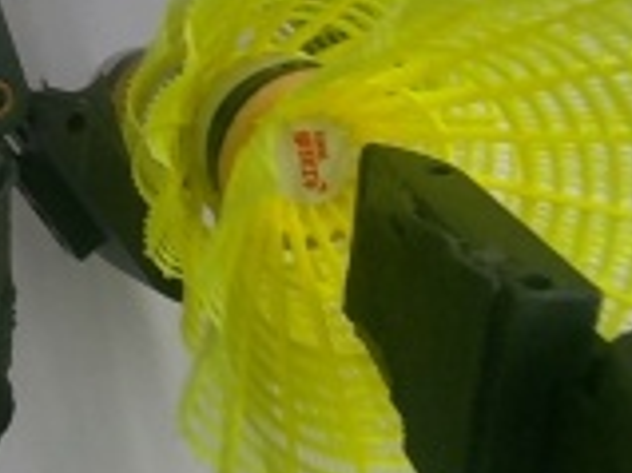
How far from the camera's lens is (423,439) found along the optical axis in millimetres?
88

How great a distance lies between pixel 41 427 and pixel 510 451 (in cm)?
12.8

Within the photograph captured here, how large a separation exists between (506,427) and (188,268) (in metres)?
0.054

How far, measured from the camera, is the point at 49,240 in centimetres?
19.1

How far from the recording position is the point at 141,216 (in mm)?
123

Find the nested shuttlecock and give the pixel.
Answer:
[578, 113]

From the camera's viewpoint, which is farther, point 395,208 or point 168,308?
point 168,308

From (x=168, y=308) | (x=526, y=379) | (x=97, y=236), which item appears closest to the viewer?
(x=526, y=379)

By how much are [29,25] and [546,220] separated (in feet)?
0.421

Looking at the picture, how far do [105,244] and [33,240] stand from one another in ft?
0.230

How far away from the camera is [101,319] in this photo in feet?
0.632

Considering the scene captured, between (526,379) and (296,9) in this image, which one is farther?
(296,9)

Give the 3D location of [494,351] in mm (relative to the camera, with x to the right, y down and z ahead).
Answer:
(14, 9, 76)

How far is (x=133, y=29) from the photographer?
0.707 feet

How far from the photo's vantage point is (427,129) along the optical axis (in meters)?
0.145

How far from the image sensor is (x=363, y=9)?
135 mm

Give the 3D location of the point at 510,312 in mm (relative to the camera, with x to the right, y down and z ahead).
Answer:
(14, 6, 74)

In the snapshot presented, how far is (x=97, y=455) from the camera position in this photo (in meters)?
0.185
